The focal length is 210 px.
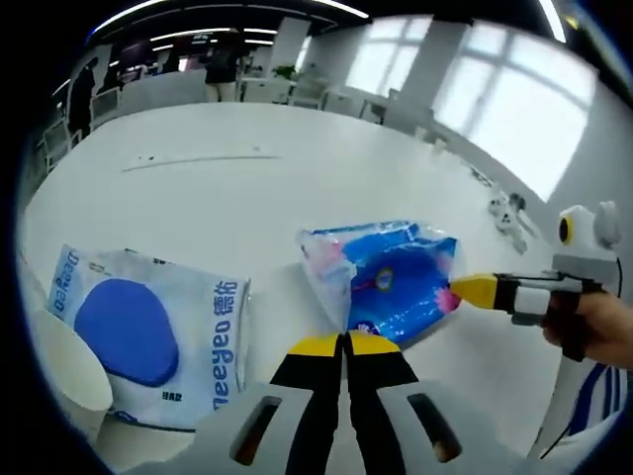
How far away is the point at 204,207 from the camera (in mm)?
195

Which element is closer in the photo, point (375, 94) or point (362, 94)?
point (375, 94)

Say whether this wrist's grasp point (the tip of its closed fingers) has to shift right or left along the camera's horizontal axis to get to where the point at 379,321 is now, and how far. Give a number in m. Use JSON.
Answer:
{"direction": "right", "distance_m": 0.032}

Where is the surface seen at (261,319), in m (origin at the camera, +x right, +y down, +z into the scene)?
(-0.055, 0.054, 0.138)

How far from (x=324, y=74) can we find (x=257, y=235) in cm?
535.5

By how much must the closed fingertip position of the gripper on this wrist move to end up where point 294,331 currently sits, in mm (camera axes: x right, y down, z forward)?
(-29, 12, 16)

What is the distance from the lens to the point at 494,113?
4.523ft

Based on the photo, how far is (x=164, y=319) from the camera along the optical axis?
9.7 cm

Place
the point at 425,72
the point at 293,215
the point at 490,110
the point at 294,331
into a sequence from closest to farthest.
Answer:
the point at 294,331, the point at 293,215, the point at 490,110, the point at 425,72

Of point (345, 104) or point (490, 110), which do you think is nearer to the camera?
point (490, 110)

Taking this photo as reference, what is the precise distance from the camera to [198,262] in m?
0.150

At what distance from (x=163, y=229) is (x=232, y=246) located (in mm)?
83

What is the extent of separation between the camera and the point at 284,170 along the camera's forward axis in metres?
0.298

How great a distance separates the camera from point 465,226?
0.375m

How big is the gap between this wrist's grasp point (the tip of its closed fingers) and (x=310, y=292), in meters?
0.049

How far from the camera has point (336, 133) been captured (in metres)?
0.557

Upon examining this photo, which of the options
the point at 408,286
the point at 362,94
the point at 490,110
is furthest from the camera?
the point at 362,94

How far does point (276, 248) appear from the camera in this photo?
0.189m

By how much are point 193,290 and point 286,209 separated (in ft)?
0.468

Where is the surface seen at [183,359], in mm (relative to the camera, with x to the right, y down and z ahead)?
(-96, 72, 89)

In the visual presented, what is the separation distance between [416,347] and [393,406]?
0.412 ft

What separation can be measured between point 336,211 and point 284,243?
0.091 metres

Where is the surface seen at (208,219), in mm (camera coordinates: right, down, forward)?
(-134, -26, 186)

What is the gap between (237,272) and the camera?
0.519 ft

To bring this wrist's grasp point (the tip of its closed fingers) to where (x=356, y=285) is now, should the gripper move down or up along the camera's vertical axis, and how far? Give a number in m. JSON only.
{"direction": "up", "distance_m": 0.023}

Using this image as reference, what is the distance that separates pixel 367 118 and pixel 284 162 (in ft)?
9.271

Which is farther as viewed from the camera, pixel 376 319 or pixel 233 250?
pixel 233 250
